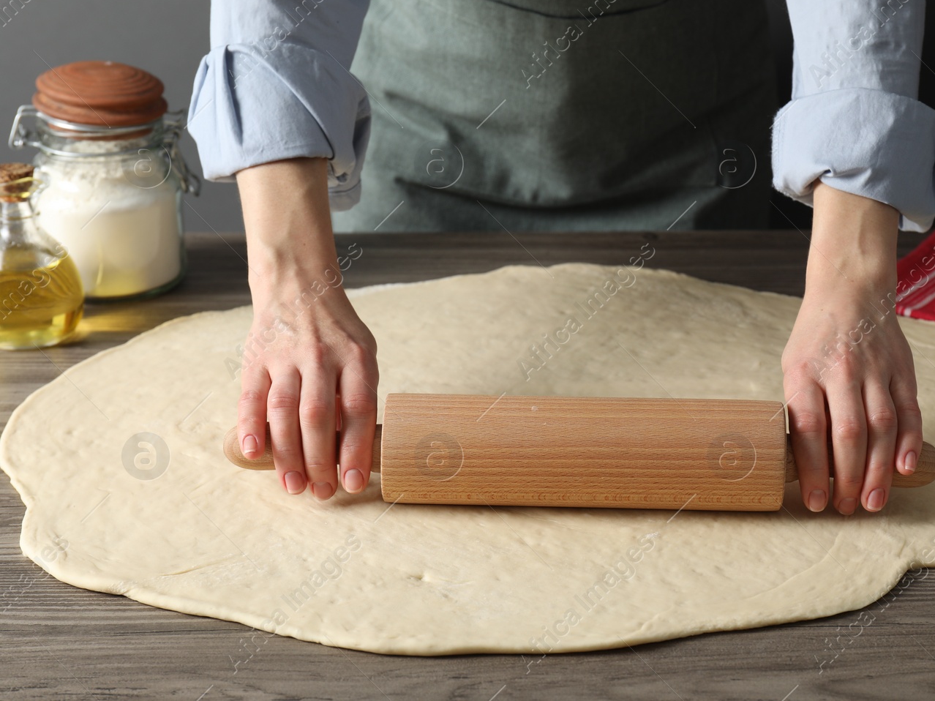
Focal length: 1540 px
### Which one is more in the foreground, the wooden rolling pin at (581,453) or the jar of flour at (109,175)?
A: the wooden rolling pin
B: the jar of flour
A

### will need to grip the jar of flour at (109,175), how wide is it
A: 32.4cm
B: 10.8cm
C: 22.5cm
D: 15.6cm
B

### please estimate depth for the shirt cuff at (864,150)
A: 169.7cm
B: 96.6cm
B

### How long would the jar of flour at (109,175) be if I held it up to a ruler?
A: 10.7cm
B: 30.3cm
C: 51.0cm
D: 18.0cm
D

